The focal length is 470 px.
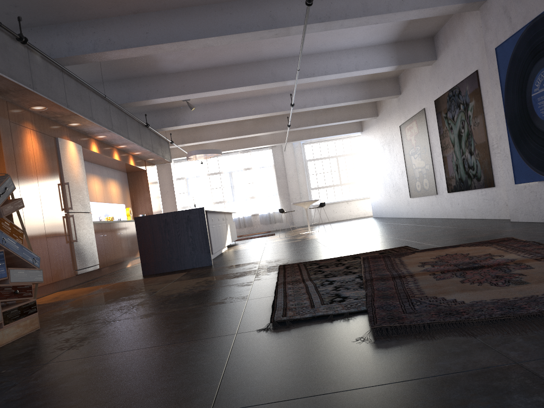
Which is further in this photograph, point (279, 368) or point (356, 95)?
point (356, 95)

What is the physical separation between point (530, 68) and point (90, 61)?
6.50 metres

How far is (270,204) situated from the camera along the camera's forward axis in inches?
837

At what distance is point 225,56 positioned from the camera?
9.44m

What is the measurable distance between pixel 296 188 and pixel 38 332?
17.9m

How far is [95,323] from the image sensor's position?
3816 mm

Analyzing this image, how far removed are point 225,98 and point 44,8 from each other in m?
6.29

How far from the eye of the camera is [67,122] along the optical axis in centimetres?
794

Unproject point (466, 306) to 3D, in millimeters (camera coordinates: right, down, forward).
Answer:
(915, 484, 2463)

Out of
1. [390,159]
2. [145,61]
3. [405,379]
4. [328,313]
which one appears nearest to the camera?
[405,379]

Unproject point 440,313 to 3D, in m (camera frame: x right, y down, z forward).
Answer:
(0.76, 0.51, 2.41)

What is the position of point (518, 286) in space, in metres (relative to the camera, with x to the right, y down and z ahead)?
(1.34, 0.42, 2.77)

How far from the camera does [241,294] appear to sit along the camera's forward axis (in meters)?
4.17

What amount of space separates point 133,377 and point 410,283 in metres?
1.98

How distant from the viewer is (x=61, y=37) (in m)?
7.05

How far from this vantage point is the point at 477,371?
1657 millimetres

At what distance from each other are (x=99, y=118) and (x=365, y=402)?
322 inches

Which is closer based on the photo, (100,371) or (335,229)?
(100,371)

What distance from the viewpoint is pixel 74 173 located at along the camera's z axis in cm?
804

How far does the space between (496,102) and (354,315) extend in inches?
237

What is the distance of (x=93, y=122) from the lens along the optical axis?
8.19m

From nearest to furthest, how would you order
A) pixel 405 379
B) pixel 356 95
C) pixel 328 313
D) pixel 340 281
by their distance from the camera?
1. pixel 405 379
2. pixel 328 313
3. pixel 340 281
4. pixel 356 95
